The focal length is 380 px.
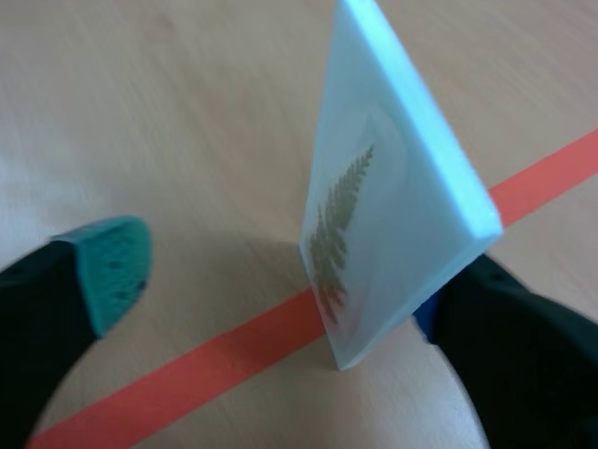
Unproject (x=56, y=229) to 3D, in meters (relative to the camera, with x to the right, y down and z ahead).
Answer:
(-0.117, 0.002, 0.183)

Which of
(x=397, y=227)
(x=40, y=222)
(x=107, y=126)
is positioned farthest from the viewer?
(x=107, y=126)

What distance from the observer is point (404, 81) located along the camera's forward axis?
0.199 ft

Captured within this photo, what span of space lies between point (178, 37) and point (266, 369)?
21.9 centimetres

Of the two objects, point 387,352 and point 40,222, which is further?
point 40,222

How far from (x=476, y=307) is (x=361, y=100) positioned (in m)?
0.055

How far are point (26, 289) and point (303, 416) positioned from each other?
0.103 metres

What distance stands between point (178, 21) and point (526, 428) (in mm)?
289

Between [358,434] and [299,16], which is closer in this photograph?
[358,434]

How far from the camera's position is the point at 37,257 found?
0.335 ft

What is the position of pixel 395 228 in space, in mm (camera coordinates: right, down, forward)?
(18, 1, 72)

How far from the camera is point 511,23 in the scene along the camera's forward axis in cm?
25.5

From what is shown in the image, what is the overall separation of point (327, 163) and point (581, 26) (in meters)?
0.264

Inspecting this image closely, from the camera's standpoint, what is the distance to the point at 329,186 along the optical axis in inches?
4.29

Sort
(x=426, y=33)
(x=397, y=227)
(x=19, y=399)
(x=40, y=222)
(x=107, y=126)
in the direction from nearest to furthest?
(x=397, y=227) < (x=19, y=399) < (x=40, y=222) < (x=107, y=126) < (x=426, y=33)

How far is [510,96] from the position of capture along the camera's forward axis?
22.2 centimetres

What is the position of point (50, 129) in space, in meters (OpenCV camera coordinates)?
(-0.140, -0.054, 0.213)

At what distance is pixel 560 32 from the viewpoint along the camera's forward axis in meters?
0.250

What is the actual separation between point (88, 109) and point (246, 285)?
0.147m

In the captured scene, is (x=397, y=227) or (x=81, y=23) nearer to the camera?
(x=397, y=227)

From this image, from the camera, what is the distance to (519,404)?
7.5 cm

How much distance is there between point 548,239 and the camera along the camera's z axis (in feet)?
0.582

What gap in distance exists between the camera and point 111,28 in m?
0.256
